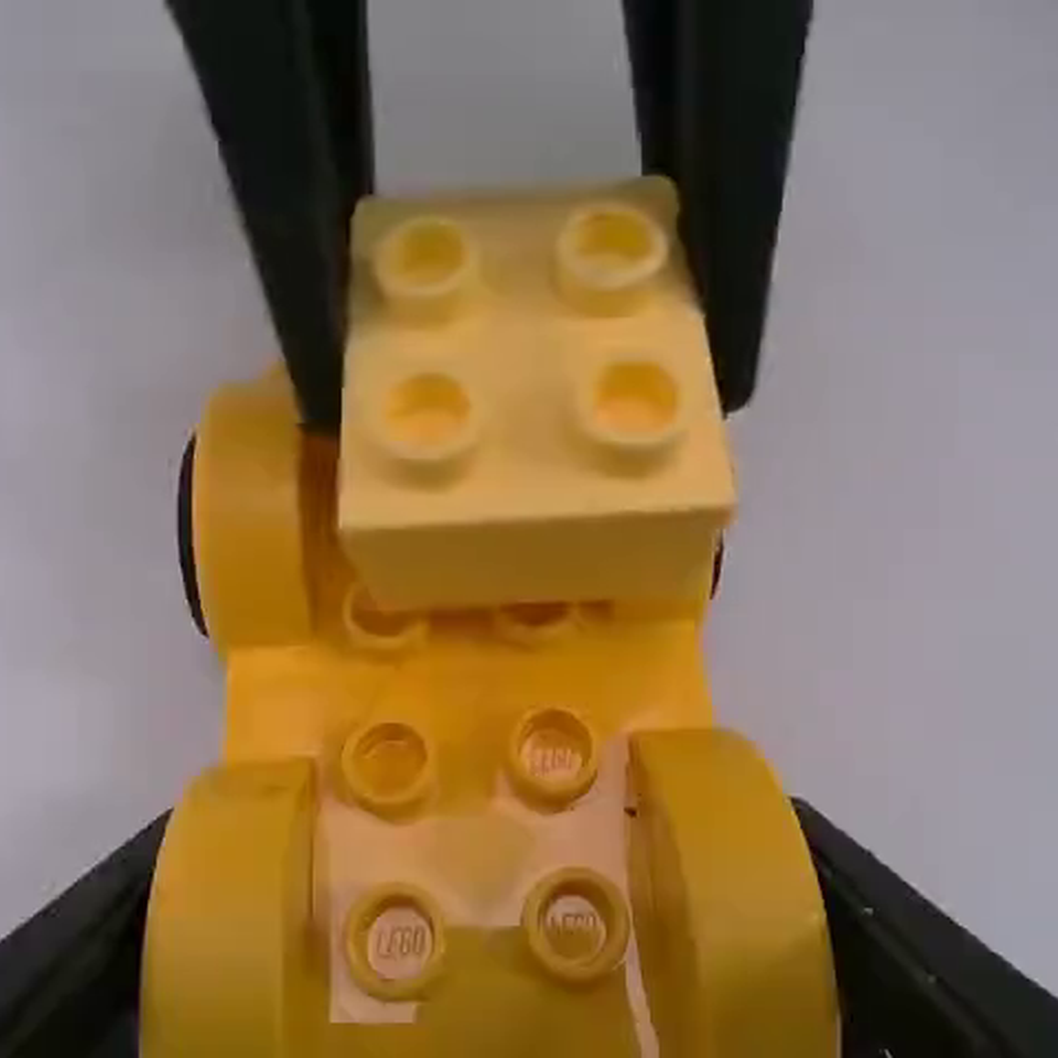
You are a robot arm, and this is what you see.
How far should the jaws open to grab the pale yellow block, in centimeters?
3.2 centimeters
